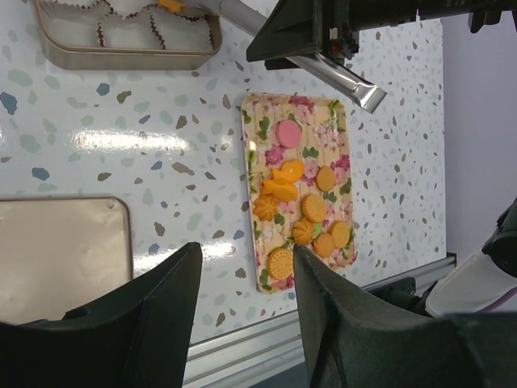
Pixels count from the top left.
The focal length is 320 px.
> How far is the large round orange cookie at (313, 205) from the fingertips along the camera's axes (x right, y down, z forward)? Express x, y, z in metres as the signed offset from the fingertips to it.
(0.087, -0.010, 0.357)
